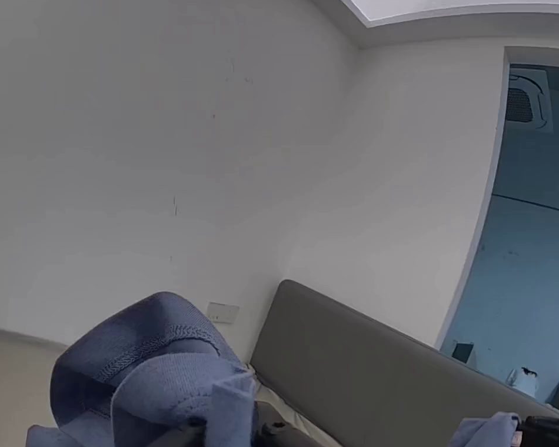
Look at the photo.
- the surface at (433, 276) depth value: 1.171 m
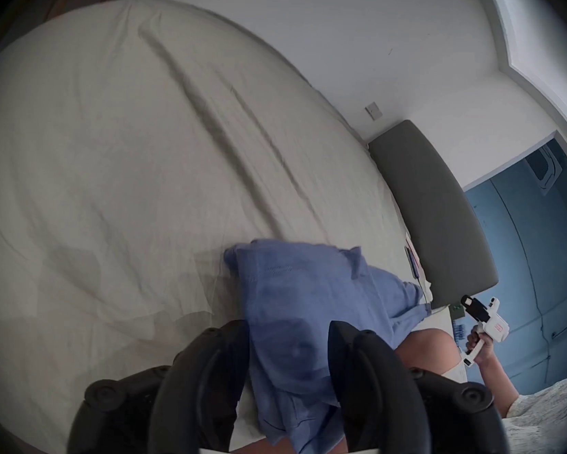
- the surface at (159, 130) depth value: 0.147 m
